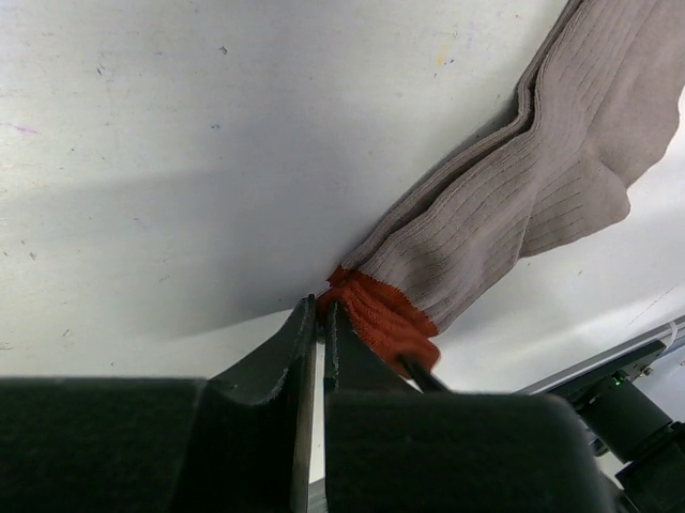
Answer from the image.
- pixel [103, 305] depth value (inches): 5
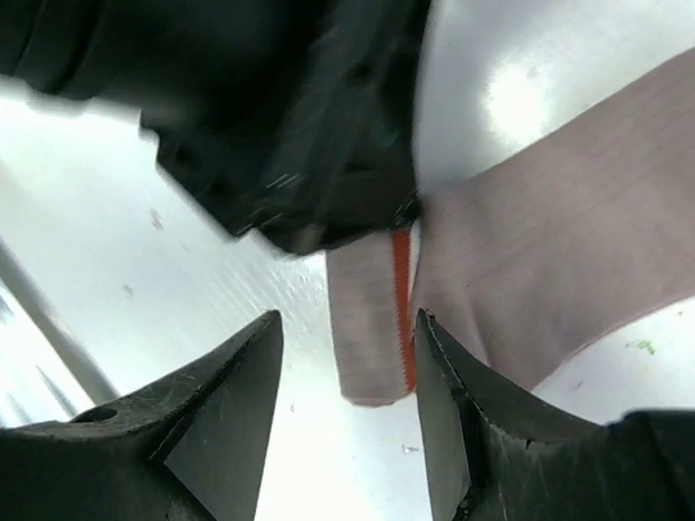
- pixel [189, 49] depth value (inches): 4
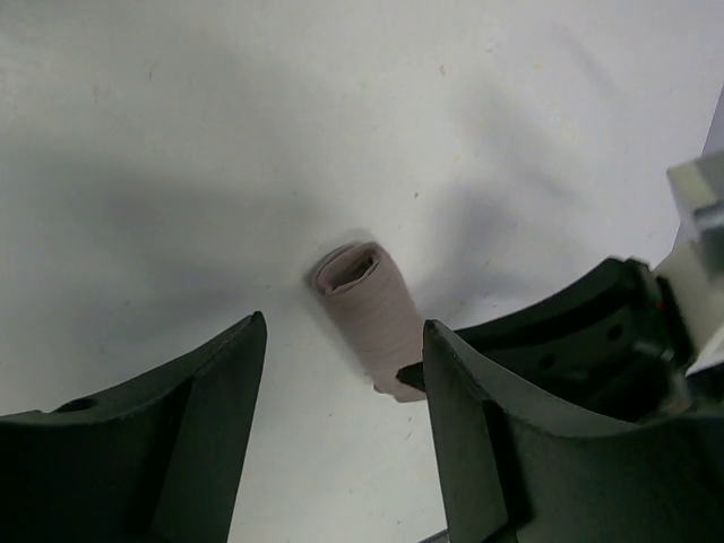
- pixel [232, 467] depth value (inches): 5
